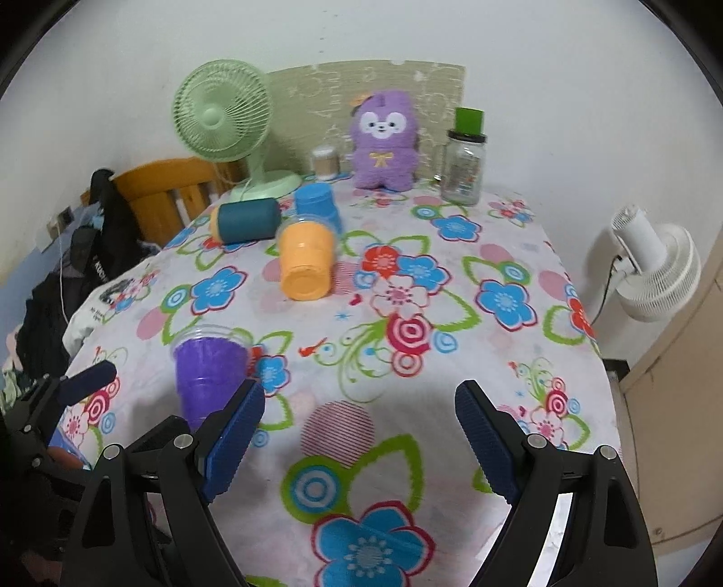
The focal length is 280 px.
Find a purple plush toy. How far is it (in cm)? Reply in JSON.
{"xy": [385, 160], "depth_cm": 47.9}
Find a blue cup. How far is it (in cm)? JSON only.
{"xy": [315, 198], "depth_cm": 33.3}
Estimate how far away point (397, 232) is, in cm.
40.8
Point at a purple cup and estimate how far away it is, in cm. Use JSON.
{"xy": [209, 355], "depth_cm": 18.7}
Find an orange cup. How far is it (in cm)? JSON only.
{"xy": [305, 239], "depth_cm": 29.3}
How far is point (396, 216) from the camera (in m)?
0.44
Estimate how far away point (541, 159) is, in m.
0.47
